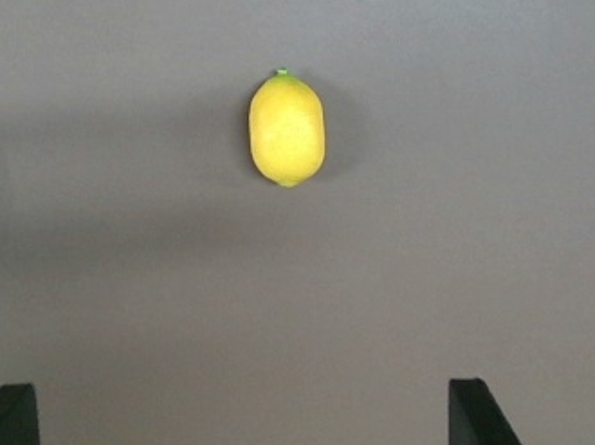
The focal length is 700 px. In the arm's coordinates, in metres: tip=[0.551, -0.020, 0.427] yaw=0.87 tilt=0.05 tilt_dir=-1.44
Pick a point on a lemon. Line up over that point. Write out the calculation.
Lemon: pixel (289, 141)
Spot straight below the gripper: (289, 138)
Gap right in the image ≈ 0.000 m
Gap up in the image ≈ -0.003 m
Image right, in the arm's axes = (cos(yaw), sin(yaw)) = (cos(0.87), sin(0.87)) = (0.645, 0.764)
Image up, in the arm's axes = (-sin(yaw), cos(yaw)) = (-0.764, 0.645)
Move = gap right * image right + gap up * image up = 0.000 * (0.645, 0.764) + (-0.003) * (-0.764, 0.645) = (0.002, -0.002) m
Goal = tip + move = (0.551, -0.020) + (0.002, -0.002) = (0.553, -0.022) m
Length of the move = sqrt(0.002^2 + (-0.002)^2) = 0.003 m
Lined up already (within 0.02 m)? 0.003 < 0.02, so yes
